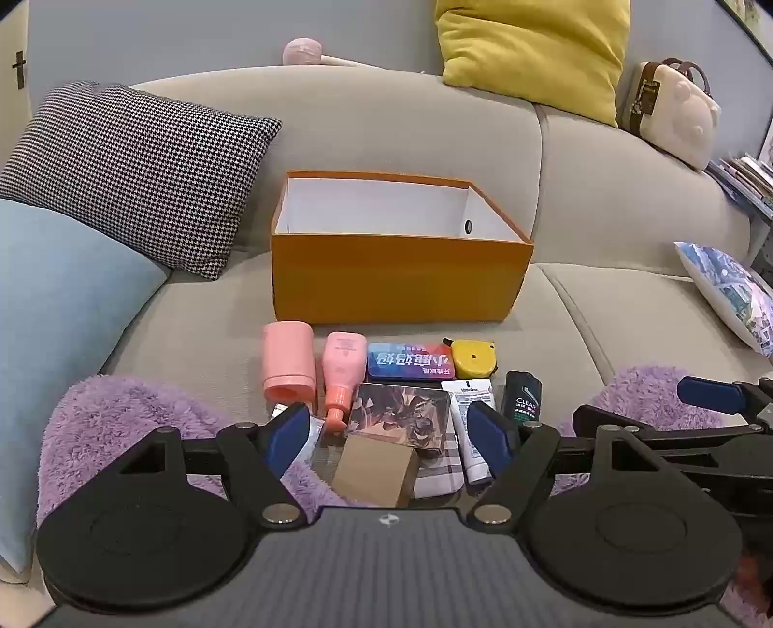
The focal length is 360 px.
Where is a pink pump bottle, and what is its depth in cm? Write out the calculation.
Position in the image: (341, 377)
Edge pixels: (323, 381), (359, 383)
Size in pixels = sqrt((359 - 323)^2 + (383 - 381)^2) = 36 px
Physical size ≈ 3.3 cm
Depth = focal length * physical size / size in pixels = 360 * 3.3 / 36 = 33.0 cm
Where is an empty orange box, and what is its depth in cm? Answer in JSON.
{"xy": [394, 280], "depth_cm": 37.4}
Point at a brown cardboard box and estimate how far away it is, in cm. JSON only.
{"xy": [374, 471], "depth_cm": 26.0}
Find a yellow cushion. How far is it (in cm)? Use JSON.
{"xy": [536, 49], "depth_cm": 43.8}
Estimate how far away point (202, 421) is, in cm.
21.0
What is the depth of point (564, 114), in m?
0.51
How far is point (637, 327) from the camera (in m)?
0.49
